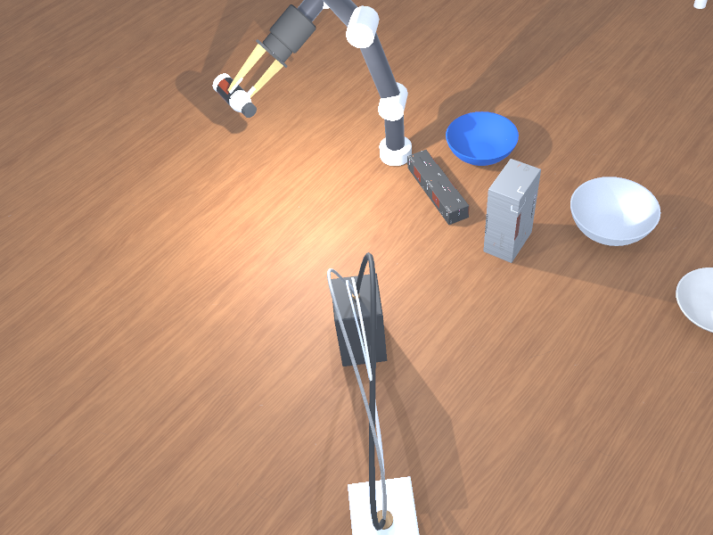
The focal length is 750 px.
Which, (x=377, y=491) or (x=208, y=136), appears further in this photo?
(x=208, y=136)

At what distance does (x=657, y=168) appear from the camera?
1.555 meters

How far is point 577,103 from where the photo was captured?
170.2 centimetres

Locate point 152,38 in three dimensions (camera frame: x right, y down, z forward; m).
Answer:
(-0.549, -0.616, 2.008)

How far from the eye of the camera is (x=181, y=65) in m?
1.921

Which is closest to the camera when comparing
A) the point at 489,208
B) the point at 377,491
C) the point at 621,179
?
the point at 377,491

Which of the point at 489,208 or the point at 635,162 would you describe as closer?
the point at 489,208

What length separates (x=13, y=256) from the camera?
154.6cm

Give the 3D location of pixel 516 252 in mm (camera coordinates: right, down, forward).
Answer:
(307, -28, 1428)

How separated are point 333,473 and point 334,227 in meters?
0.527

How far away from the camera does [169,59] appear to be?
76.46 inches

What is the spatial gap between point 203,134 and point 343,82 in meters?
0.364

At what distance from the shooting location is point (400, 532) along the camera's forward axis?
1049 millimetres

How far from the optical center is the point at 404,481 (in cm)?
109.6

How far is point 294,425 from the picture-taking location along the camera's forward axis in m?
1.249

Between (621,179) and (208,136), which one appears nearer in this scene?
(621,179)

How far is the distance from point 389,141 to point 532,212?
35.5 cm

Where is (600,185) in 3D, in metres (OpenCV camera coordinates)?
(0.483, -0.162, 1.476)

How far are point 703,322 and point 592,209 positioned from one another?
310 mm

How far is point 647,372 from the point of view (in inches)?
49.54

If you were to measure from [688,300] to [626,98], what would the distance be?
22.72 inches

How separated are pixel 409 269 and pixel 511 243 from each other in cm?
19.8

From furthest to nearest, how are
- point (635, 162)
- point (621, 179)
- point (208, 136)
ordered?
point (208, 136), point (635, 162), point (621, 179)
